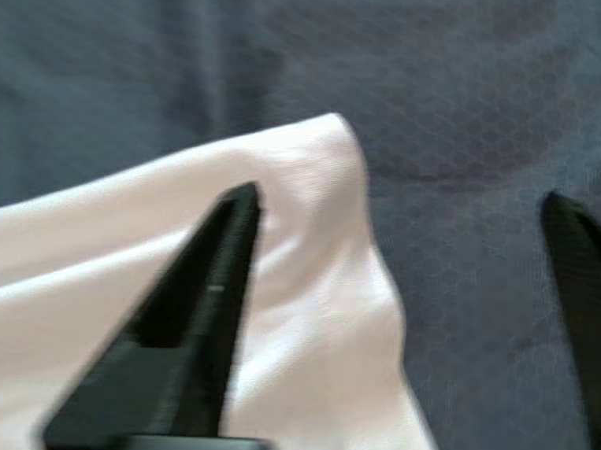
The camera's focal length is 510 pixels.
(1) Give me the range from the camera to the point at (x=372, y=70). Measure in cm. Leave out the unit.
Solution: 21.2
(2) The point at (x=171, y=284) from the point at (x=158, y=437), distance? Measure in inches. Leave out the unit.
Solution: 1.2
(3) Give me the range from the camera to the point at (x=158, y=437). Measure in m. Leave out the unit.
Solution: 0.063
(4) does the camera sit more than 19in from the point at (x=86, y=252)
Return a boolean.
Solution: False
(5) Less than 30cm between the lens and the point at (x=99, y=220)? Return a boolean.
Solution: True
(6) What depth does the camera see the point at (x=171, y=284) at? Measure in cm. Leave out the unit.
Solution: 9.0
